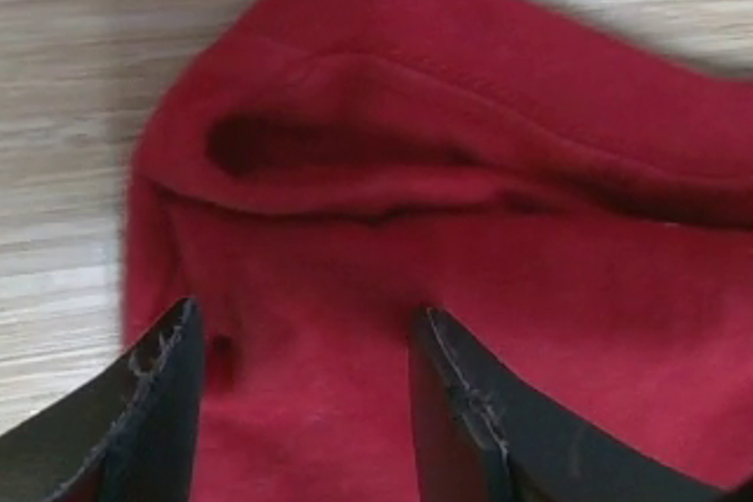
sideways move to the maroon cloth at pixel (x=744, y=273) - 8 cm to the right
the maroon cloth depth - 17 cm
